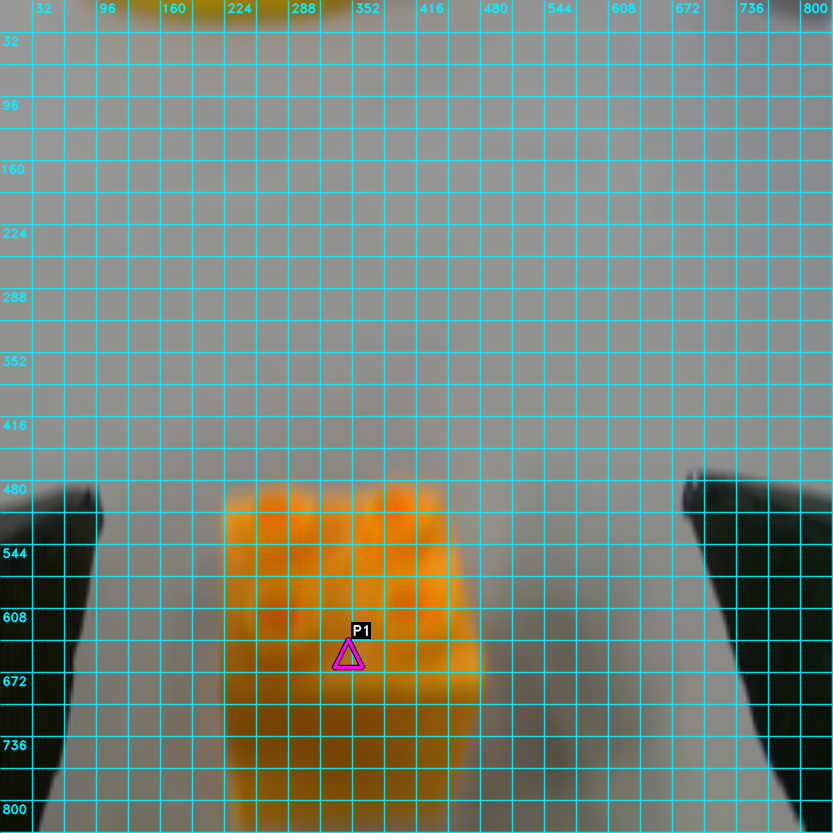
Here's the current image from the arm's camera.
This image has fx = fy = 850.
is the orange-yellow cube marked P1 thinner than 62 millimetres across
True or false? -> true
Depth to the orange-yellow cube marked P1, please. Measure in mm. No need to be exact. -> Approximately 107 millimetres.
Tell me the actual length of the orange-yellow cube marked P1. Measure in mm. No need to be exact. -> close to 49 millimetres
